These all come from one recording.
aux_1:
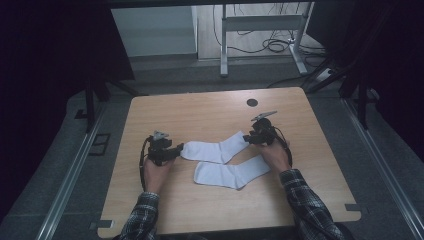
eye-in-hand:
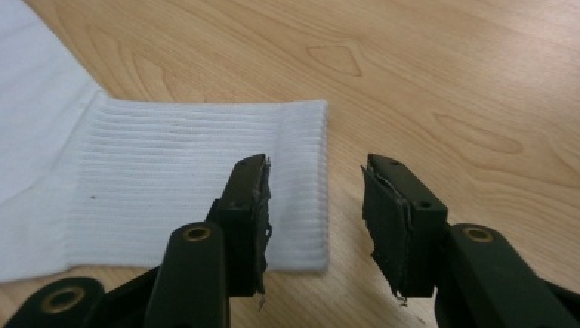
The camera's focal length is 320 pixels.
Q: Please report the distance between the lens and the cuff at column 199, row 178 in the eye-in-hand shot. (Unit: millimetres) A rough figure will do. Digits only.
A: 137
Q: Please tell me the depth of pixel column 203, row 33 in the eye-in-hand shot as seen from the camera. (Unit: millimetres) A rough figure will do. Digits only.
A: 172
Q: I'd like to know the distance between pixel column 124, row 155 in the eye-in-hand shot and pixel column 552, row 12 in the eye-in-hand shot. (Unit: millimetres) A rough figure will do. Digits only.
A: 217
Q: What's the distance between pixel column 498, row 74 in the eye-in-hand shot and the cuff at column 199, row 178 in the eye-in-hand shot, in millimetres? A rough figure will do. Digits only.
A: 142
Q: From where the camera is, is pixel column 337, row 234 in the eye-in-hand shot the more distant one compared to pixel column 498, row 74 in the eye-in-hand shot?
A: No.
